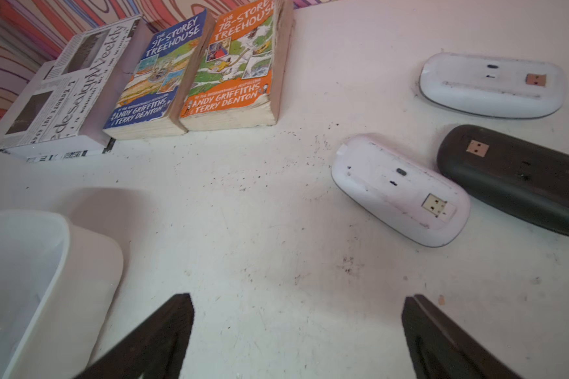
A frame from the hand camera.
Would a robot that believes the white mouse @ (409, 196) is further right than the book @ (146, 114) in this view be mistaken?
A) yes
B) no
B
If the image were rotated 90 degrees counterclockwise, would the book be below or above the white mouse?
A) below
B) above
A
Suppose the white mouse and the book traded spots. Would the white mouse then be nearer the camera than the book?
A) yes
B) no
B
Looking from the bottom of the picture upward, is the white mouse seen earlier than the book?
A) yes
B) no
A
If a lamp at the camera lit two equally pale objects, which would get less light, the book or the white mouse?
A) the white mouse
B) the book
B
